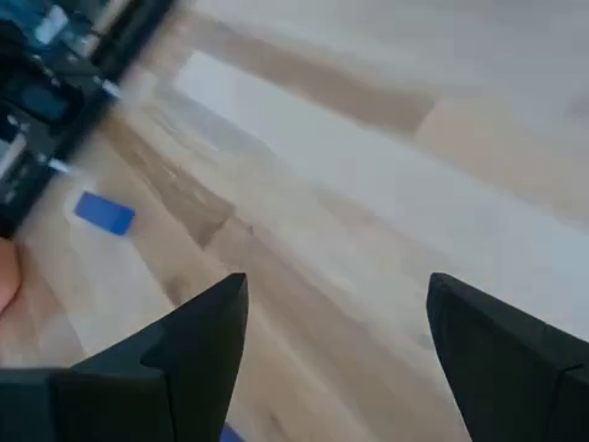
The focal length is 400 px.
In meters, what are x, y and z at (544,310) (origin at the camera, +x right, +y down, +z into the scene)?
(0.113, 0.040, 0.177)

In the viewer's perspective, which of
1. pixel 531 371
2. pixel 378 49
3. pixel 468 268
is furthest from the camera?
pixel 378 49

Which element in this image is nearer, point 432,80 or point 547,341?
point 547,341

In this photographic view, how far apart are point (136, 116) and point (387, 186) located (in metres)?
0.35

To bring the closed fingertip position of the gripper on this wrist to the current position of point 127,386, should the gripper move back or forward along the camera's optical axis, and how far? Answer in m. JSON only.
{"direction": "back", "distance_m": 0.062}

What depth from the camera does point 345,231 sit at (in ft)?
0.82

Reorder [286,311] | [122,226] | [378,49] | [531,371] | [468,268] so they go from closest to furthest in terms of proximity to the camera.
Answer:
[531,371], [468,268], [286,311], [378,49], [122,226]

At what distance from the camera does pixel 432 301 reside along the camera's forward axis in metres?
0.10

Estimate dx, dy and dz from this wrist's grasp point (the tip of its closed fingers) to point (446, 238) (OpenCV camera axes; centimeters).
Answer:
(7.1, -0.9, 10.5)

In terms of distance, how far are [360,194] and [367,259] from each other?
45 mm

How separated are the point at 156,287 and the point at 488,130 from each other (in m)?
0.27

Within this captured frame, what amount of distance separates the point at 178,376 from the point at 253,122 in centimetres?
30.7

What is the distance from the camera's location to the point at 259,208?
0.30 m

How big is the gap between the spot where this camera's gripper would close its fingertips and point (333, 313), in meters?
0.13

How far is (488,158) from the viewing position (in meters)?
0.22

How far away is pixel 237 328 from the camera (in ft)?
0.30

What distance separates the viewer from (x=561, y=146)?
200 millimetres

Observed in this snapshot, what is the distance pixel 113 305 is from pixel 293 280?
193 mm

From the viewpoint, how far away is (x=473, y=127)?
0.757 feet

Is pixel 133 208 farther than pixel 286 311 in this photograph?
Yes

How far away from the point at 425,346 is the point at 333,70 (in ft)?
0.72

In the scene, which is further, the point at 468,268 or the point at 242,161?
the point at 242,161

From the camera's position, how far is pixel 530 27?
23.5 centimetres

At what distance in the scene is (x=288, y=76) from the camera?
0.34 m

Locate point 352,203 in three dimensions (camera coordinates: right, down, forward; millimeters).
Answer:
(38, -12, 257)

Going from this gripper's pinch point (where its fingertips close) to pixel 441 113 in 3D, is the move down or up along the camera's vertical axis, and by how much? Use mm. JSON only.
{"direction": "up", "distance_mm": 86}

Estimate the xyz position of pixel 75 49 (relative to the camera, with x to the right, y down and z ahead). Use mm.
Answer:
(-269, -210, 484)
